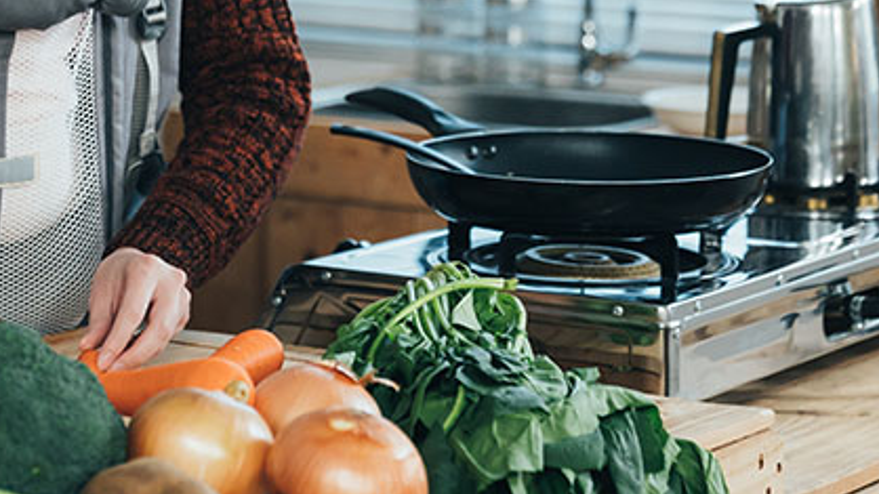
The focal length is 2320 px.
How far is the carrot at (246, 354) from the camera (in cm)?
163.0
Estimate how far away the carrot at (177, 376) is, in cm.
155.4
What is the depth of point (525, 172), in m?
1.996
